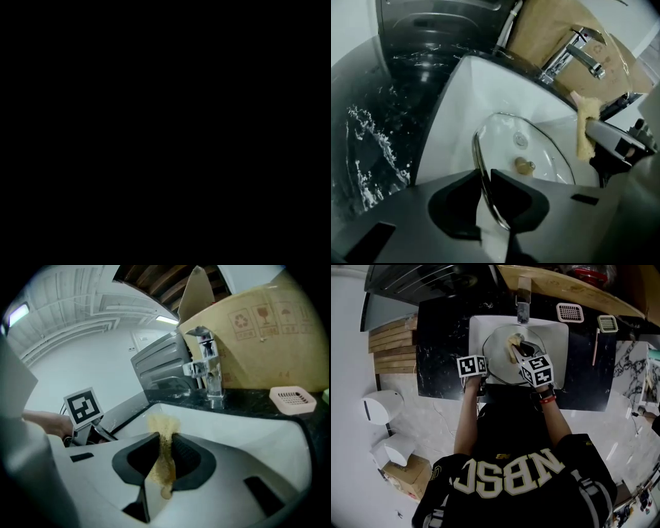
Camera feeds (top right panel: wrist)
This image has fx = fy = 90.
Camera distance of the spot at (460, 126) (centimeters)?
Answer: Depth: 15.0 centimeters.
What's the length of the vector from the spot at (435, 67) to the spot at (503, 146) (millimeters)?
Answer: About 224 millimeters.
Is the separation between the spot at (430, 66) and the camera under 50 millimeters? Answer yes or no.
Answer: no
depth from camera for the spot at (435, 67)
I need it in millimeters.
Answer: It's about 80 millimeters away.
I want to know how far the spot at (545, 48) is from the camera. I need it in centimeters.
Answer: Its depth is about 20.7 centimeters.
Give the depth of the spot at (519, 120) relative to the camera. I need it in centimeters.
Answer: 31.8 centimeters from the camera.
